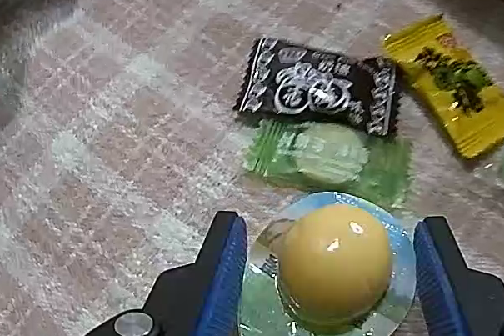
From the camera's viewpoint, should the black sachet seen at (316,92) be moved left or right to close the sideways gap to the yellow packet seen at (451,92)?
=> right
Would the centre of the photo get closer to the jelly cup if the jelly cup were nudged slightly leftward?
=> yes
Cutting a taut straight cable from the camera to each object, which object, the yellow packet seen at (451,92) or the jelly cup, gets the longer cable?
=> the yellow packet
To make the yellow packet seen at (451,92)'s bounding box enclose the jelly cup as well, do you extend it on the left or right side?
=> left
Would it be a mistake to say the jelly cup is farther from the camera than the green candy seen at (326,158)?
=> yes
